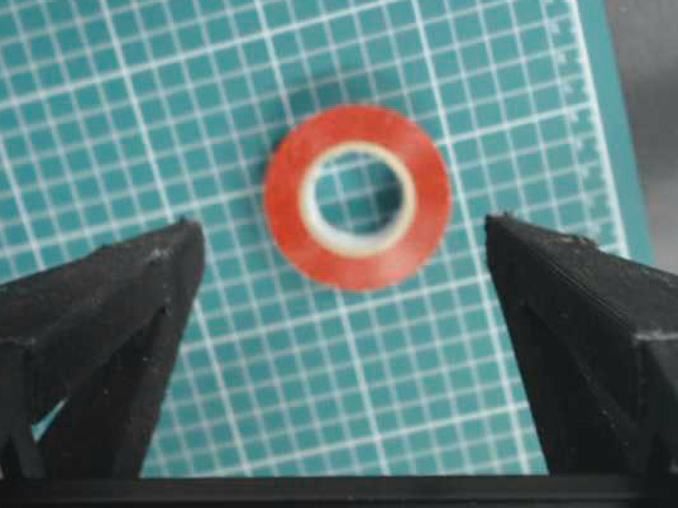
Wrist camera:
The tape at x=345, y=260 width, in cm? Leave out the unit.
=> 6.1
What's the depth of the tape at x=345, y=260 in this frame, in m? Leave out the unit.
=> 0.271
